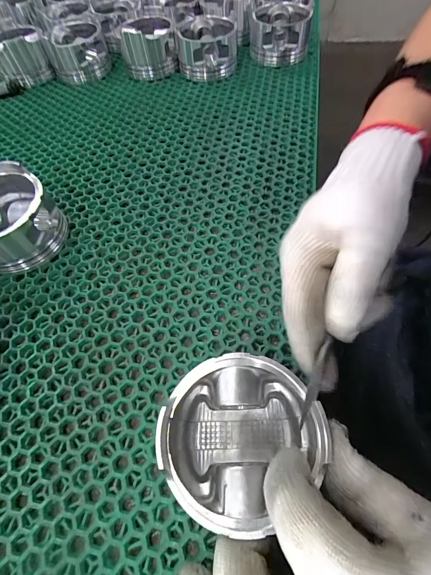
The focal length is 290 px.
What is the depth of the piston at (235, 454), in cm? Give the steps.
Opposite edges: (243, 353), (243, 540)
True size: about 10.0 cm
Apparent size = 540 - 353 = 187 px
Depth = focal length * true size / apparent size = 290 * 10.0 / 187 = 15.5 cm
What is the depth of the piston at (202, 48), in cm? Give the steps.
Opposite edges: (206, 15), (206, 82)
True size: about 8.8 cm
Apparent size = 82 - 15 = 67 px
Depth = focal length * true size / apparent size = 290 * 8.8 / 67 = 38.1 cm
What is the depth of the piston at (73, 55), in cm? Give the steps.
Opposite edges: (67, 19), (88, 84)
True size: about 9.5 cm
Apparent size = sqrt((88 - 67)^2 + (84 - 19)^2) = 68 px
Depth = focal length * true size / apparent size = 290 * 9.5 / 68 = 40.5 cm
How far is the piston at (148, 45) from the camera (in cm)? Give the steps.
Opposite edges: (148, 16), (148, 81)
True size: about 8.9 cm
Apparent size = 81 - 16 = 65 px
Depth = focal length * true size / apparent size = 290 * 8.9 / 65 = 39.7 cm
